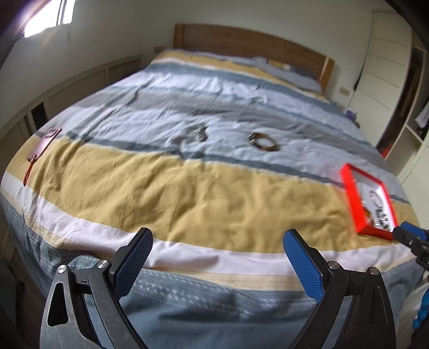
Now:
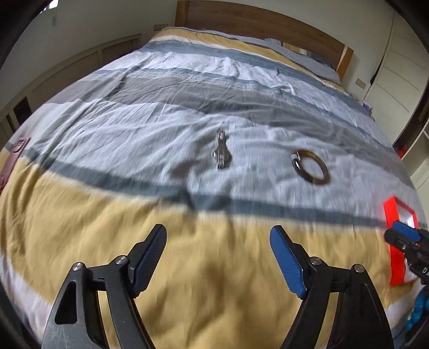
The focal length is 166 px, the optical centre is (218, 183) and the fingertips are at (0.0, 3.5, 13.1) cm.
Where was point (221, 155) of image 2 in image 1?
[201, 135]
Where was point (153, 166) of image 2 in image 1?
[161, 139]
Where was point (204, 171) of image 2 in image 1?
[190, 142]
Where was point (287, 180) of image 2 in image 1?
[243, 147]
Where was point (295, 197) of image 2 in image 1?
[247, 155]
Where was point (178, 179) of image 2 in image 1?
[176, 144]
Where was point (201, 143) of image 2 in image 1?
[190, 129]
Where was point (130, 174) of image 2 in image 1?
[147, 142]
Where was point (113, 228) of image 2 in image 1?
[136, 165]
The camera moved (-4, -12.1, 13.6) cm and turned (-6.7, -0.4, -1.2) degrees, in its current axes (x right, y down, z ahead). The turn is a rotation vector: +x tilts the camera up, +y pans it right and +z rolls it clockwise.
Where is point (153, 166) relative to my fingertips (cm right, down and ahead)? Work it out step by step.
Same point in image 1: (161, 139)
Lens distortion: too large to triangulate
Depth by eye ≈ 20.3 cm
Right of the camera ≈ -8.4 cm
Down from the camera ≈ -2.1 cm
From the fingertips = (right, down, depth) − fingertips = (-8.4, -2.1, 20.3) − (0.0, 3.5, 13.1) = (-8.4, -5.6, 7.2) cm
Is that point where the fingertips would close? no
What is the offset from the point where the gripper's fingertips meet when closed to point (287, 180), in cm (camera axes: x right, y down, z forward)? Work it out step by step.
Same point in image 1: (243, 147)
Lens distortion: small
Corrected for the turn = (243, 147) rotated by (6.7, 0.4, 1.2) degrees = (246, 127)
Shift in y = 127 − 180 = -53 px
Pixels from centre = 127 − 183 = -56 px
Depth = (focal length × move down − pixels from centre × move ahead) / shift = (166 × (-12.1) − (-56) × 13.6) / (-53) = (-2008.6 − (-761.6)) / (-53) = -1247 / (-53) = 23.5 cm
Right of the camera ≈ 10.4 cm
Down from the camera ≈ -0.3 cm
From the fingertips = (right, down, depth) − fingertips = (10.4, -0.3, 23.5) − (0.0, 3.5, 13.1) = (10.4, -3.8, 10.4) cm
Is that point where the fingertips would close? no
